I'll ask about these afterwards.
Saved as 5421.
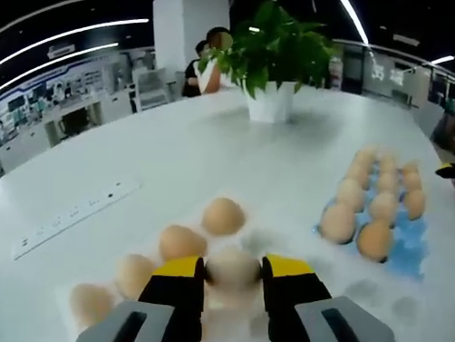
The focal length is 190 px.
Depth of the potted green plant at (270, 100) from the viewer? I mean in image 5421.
51.0 cm
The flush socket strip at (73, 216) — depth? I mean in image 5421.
23.6 cm
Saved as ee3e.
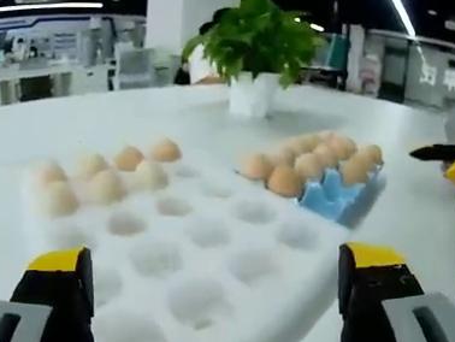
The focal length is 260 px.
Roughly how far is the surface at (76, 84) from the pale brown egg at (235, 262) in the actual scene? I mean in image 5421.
598.8 cm
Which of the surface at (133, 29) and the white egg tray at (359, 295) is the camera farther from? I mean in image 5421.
the surface at (133, 29)
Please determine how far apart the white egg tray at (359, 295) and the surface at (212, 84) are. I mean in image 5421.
140.6 cm
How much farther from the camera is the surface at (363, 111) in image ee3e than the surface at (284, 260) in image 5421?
87.5 cm
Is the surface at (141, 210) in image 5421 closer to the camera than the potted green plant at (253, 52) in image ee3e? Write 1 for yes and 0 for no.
1
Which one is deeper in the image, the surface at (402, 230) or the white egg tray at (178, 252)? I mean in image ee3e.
the surface at (402, 230)
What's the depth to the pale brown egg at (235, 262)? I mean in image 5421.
9.8 cm
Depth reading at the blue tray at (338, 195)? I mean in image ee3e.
29.1 cm
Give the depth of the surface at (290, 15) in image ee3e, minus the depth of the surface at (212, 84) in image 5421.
-72.5 cm
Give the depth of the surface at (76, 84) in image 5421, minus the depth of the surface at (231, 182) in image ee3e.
336.8 cm
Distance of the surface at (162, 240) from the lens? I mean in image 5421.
15.2 cm
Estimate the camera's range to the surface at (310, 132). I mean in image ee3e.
61.7 cm
